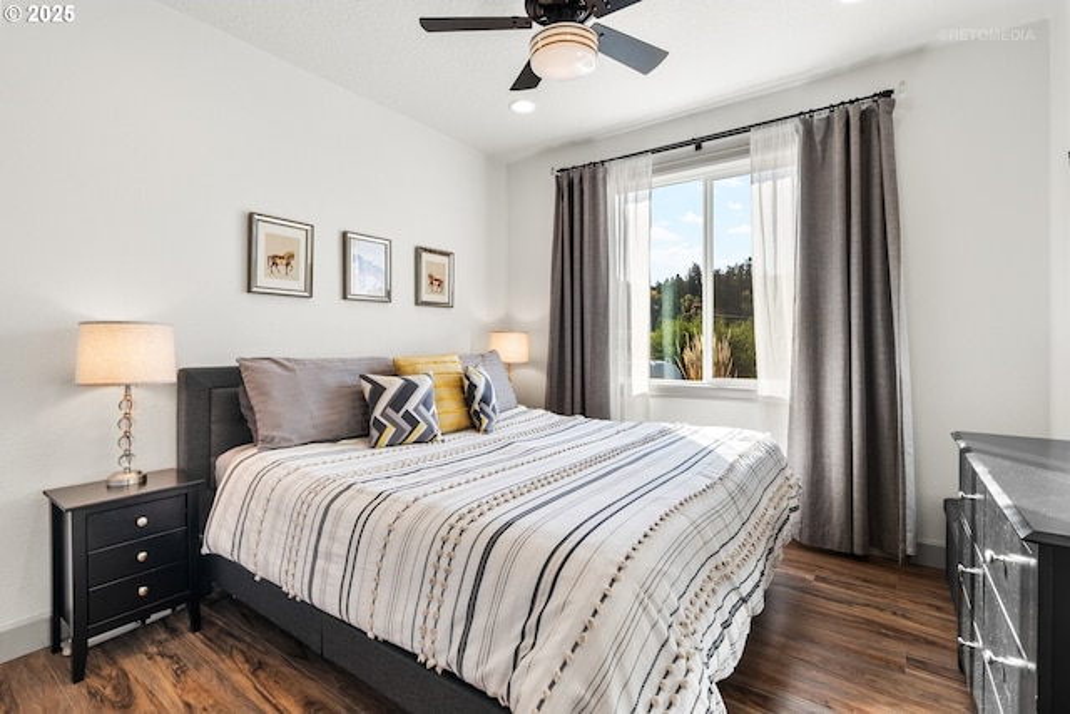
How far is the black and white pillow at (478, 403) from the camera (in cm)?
277.7
